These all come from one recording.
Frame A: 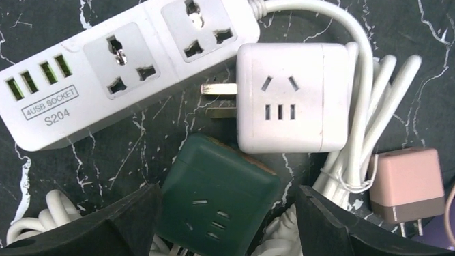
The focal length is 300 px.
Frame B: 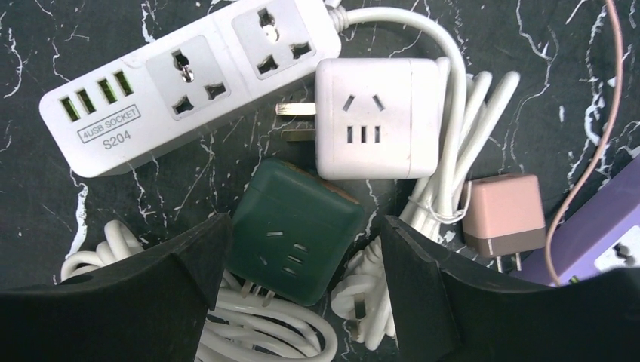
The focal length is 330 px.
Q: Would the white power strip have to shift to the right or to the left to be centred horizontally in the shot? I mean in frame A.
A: Right
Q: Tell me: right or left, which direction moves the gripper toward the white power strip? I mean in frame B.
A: Left
